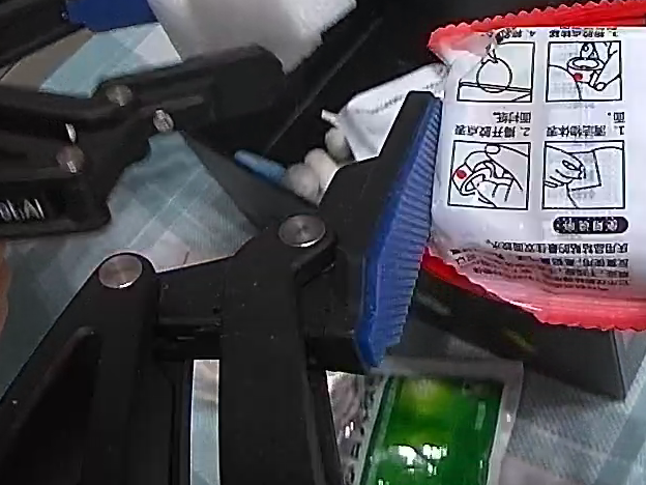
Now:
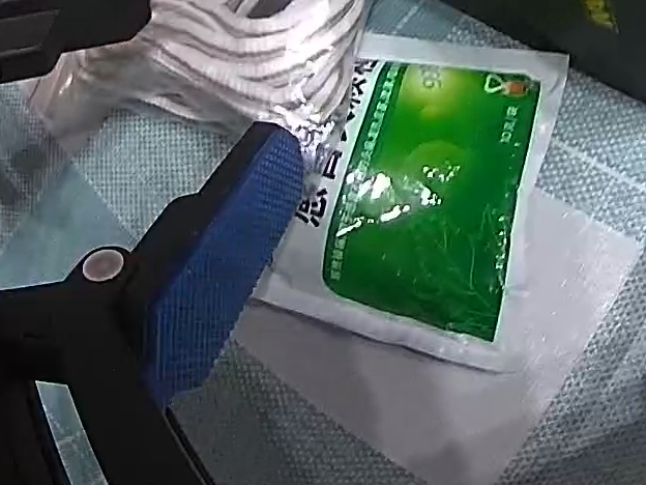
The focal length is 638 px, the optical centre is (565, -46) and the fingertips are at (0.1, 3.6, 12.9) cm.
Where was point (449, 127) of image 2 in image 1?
[438, 419]
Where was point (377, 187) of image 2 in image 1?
[389, 461]
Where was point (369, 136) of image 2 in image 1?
[380, 429]
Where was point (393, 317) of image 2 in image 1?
out of view
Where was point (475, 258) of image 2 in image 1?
out of view
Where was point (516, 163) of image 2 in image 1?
[486, 442]
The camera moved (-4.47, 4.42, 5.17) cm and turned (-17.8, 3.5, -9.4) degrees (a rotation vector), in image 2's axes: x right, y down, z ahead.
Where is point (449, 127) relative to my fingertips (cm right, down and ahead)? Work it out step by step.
In image 1: (438, 419)
Lens distortion: too large to triangulate
Estimated depth ≈ 14.4 cm
Right of the camera ≈ -2.7 cm
Down from the camera ≈ 4.1 cm
Offset = (right, down, depth) − fingertips = (-2.7, 4.1, 14.4) − (0.1, 3.6, 12.9) = (-2.8, 0.5, 1.5) cm
Would closing now pinch that exact spot? maybe
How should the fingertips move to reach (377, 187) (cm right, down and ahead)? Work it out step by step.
In image 1: (389, 461)
Lens distortion: too large to triangulate
Estimated depth ≈ 12.9 cm
Right of the camera ≈ -4.1 cm
Down from the camera ≈ 5.1 cm
Offset = (right, down, depth) − fingertips = (-4.1, 5.1, 12.9) − (0.1, 3.6, 12.9) = (-4.2, 1.5, 0.0) cm
Would closing now pinch that exact spot? maybe
